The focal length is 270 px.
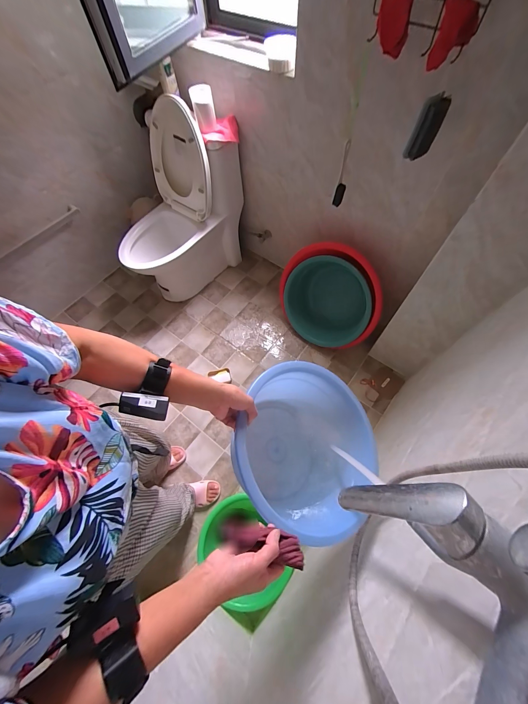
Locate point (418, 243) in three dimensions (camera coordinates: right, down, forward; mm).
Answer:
(626, -441, 1105)

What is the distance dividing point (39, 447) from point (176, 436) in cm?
112.4

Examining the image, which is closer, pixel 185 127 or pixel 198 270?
pixel 185 127

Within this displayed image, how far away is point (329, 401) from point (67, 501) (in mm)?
582

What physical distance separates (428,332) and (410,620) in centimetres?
97.0

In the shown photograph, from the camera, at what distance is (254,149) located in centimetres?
133.4

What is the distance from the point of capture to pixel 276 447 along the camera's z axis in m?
0.714

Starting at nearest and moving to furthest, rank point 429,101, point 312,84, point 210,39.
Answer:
point 429,101 < point 312,84 < point 210,39

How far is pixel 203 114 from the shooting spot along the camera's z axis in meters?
1.127

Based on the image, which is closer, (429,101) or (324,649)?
(324,649)

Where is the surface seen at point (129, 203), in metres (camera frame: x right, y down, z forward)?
(-0.774, -0.857, 1.568)

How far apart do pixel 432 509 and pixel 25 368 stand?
371 millimetres

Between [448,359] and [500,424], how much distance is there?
570mm

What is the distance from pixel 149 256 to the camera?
4.428ft

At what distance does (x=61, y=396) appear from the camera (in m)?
0.330

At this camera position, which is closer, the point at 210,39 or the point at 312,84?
the point at 312,84

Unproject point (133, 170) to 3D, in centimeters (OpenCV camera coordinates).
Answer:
(-72.6, -101.5, 151.8)

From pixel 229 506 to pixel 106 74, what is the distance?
6.684ft

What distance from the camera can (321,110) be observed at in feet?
3.296

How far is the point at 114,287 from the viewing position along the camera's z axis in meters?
1.821

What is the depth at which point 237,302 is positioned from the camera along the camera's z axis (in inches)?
66.83

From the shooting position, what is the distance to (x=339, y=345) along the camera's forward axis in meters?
1.411

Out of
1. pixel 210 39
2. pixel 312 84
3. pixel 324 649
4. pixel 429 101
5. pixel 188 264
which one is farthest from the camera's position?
pixel 188 264
